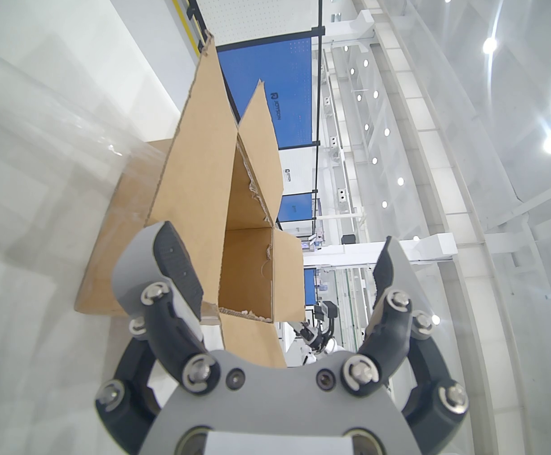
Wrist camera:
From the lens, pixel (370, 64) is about 768.6 cm away.
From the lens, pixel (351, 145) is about 779.1 cm away.
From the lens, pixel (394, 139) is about 701.6 cm away.
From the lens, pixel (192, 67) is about 183.5 cm away.
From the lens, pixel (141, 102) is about 33.5 cm away.
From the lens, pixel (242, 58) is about 212.4 cm away.
